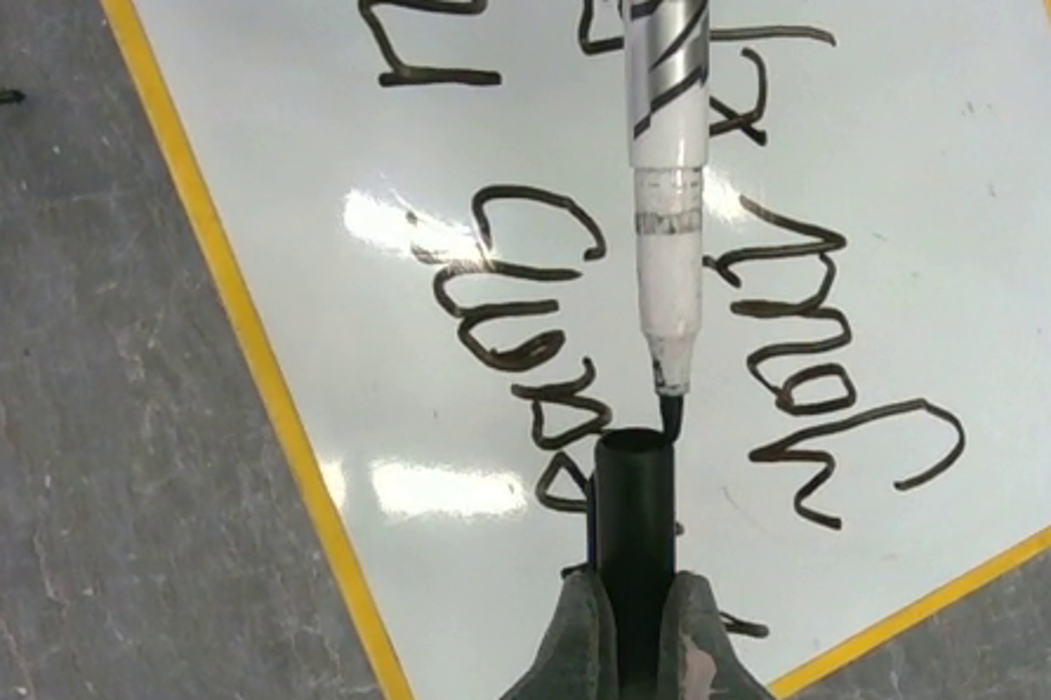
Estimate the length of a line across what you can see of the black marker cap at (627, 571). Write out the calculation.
Actual size ≈ 1.0 cm
Edges: (596, 573), (672, 570)
Size in pixels = sqrt((672 - 596)^2 + (573 - 570)^2) = 76 px
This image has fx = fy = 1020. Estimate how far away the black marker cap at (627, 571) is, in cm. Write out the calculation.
Depth = focal length * actual size / size in pixels = 1020 * 1.0 / 76 = 13.4 cm
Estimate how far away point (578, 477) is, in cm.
26.3
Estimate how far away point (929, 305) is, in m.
0.311
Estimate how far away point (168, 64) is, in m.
0.224
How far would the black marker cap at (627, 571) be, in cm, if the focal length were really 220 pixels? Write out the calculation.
Depth = focal length * actual size / size in pixels = 220 * 1.0 / 76 = 2.9 cm
